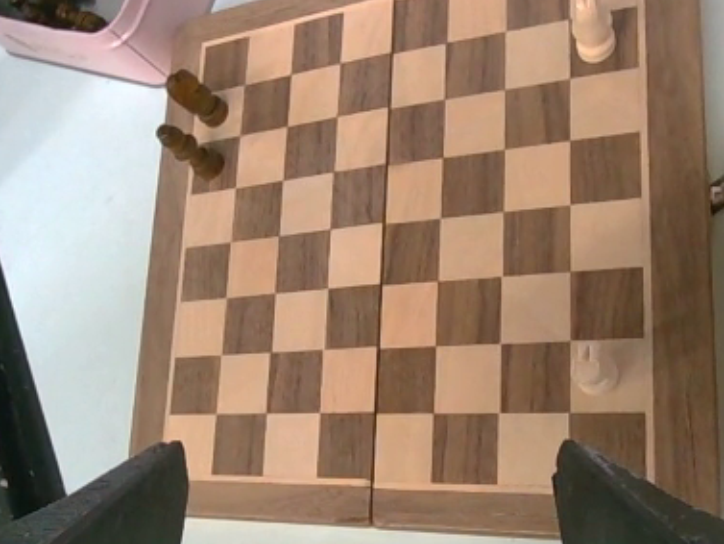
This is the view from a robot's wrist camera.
Input: If this photo were mirrored horizontally, which would appear on the left, the dark brown pawn at 206,162 or the pale pawn at 590,14? Return JSON.
Output: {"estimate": "the pale pawn"}
Input: With the camera turning leftward, would whatever is at the centre of the current view leave the shot earlier or later than the dark brown pawn at 206,162? Return JSON.
Output: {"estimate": "earlier"}
